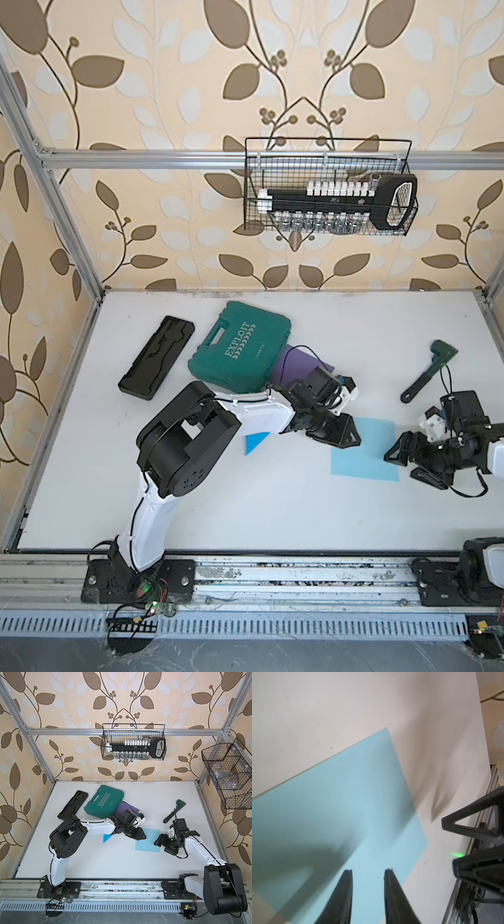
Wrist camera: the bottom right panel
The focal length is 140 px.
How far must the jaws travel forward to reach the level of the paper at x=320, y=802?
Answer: About 2.3 centimeters
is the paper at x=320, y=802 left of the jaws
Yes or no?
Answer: Yes
